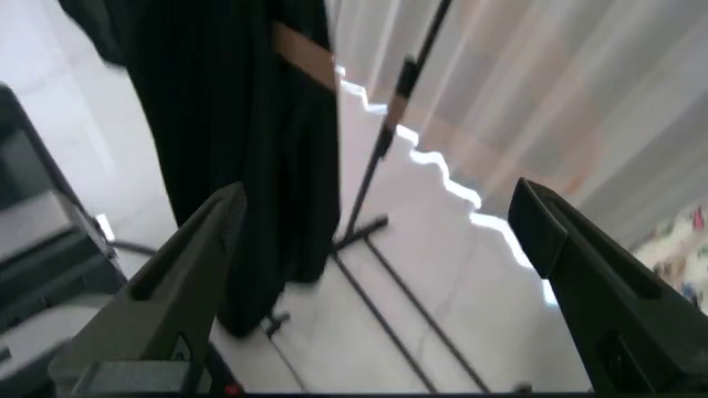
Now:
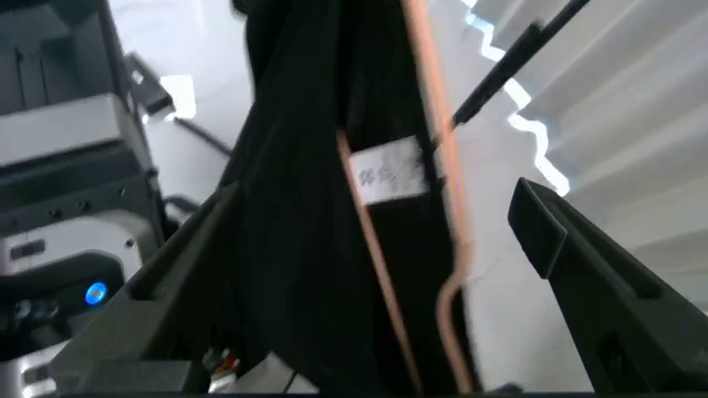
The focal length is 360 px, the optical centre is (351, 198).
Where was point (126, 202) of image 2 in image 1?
[90, 286]
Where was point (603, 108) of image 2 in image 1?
[487, 116]
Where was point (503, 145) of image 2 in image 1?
[424, 173]
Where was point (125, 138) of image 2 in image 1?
[79, 226]
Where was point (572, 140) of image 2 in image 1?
[476, 150]
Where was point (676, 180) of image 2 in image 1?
[563, 152]
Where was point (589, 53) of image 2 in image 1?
[459, 79]
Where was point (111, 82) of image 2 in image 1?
[50, 181]
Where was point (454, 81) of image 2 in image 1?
[362, 134]
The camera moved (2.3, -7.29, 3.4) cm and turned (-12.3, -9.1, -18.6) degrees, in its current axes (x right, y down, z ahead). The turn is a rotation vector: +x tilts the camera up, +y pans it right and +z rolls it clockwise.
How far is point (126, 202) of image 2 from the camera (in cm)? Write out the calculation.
Same point in image 1: (90, 286)
Lens distortion: small
Corrected for the turn = (90, 286) rotated by (12.3, 9.1, 18.6) degrees = (168, 134)
Disparity in y = 134 - 202 = -68 px
Pixels from centre = 134 - 198 = -64 px
Depth = (focal length * move down - pixels from centre * move ahead) / disparity = (360 * (-7.29) - (-64) * 3.4) / (-68) = (-2624.4 - (-217.6)) / (-68) = -2406.8 / (-68) = 35.4 cm
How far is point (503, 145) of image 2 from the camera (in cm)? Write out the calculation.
Same point in image 1: (424, 173)
Lens distortion: small
Corrected for the turn = (424, 173) rotated by (12.3, 9.1, 18.6) degrees = (506, 128)
Disparity in y = 128 - 145 = -17 px
Pixels from centre = 128 - 198 = -70 px
Depth = (focal length * move down - pixels from centre * move ahead) / disparity = (360 * (-7.29) - (-70) * 3.4) / (-17) = (-2624.4 - (-238)) / (-17) = -2386.4 / (-17) = 140.4 cm
